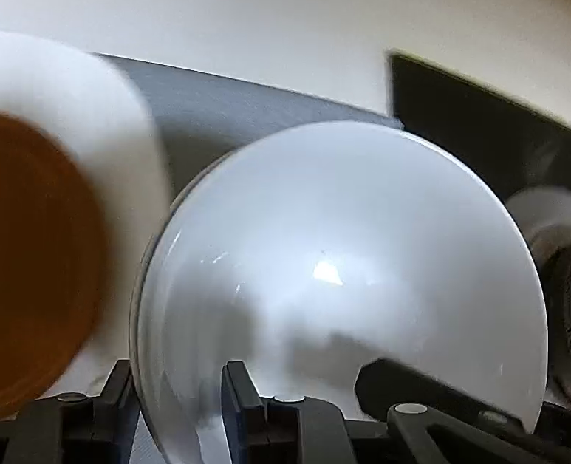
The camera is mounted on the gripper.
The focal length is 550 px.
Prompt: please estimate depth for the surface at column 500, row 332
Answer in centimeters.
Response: 16.2 cm

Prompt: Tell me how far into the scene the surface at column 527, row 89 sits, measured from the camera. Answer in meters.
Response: 0.409 m

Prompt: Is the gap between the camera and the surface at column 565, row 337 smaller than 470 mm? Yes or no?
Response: yes

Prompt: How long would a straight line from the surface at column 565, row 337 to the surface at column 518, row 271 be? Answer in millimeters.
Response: 167 mm

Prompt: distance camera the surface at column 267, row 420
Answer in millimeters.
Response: 104 mm

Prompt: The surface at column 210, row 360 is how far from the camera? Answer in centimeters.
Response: 15.4 cm

